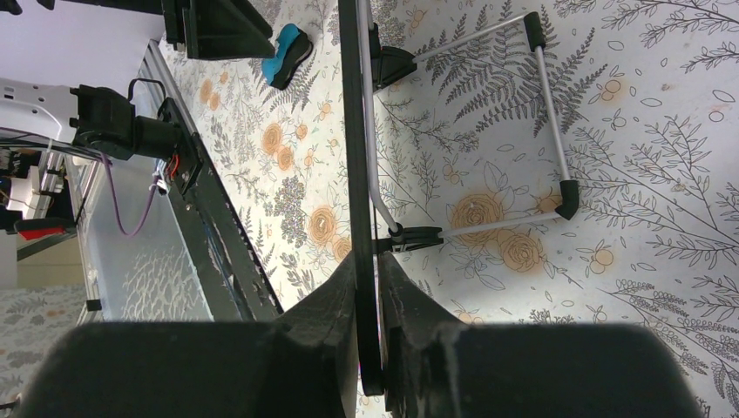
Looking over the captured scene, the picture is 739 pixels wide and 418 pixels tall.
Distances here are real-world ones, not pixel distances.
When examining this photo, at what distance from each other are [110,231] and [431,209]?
813 mm

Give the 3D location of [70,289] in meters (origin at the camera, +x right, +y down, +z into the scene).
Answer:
(-2.008, 0.504, 2.479)

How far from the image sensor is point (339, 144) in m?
0.391

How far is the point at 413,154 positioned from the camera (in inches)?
13.06

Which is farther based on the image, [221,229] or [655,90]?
[221,229]

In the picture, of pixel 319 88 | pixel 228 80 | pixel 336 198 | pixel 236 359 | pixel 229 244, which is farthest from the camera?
pixel 228 80

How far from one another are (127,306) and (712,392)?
2.767ft

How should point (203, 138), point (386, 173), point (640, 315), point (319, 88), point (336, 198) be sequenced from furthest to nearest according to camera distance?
point (203, 138) → point (319, 88) → point (336, 198) → point (386, 173) → point (640, 315)

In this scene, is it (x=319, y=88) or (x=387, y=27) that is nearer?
(x=387, y=27)

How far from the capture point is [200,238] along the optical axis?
1.829 ft

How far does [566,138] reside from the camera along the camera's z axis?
0.254 metres

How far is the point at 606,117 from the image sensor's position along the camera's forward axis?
240 millimetres

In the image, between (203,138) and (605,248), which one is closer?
(605,248)

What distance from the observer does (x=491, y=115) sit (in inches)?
11.39

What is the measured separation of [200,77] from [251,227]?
0.300m

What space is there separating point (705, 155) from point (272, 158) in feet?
1.317

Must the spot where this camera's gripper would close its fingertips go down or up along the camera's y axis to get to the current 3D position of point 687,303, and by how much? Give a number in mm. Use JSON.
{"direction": "down", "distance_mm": 33}

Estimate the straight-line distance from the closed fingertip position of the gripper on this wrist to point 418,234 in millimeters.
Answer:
165

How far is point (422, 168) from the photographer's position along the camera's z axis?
0.325 m

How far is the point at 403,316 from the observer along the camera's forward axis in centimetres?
8.1

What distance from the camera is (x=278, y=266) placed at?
0.437 m

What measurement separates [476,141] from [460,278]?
0.107 meters

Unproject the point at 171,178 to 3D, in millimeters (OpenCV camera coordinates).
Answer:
(-340, -60, 633)

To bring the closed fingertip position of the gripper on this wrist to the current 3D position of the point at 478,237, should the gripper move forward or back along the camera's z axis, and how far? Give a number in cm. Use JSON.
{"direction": "forward", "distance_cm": 13.9}

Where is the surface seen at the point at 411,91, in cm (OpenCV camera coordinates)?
(3.5, -11.0, 33.9)

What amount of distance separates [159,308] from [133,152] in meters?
0.258

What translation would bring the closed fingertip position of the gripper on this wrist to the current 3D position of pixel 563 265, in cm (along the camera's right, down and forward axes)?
(12.7, 1.7, 9.9)
